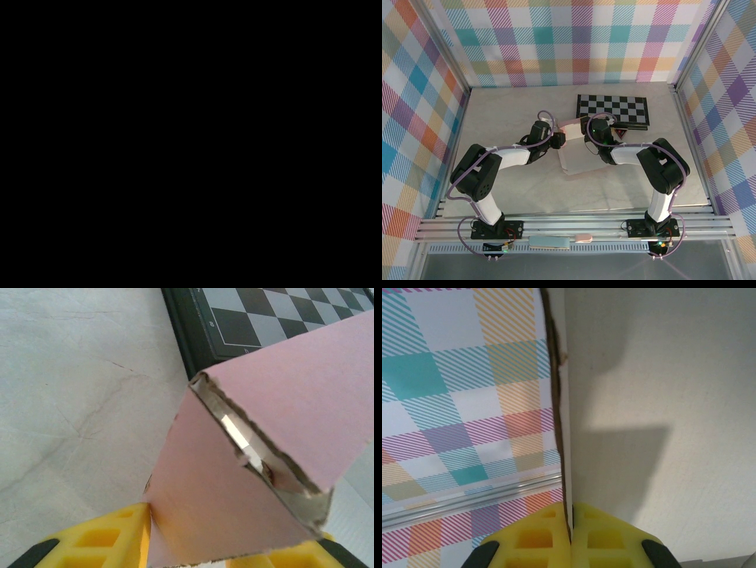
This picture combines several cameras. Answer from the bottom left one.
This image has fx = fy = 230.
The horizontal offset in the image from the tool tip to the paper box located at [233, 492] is 0.4 in to the right.
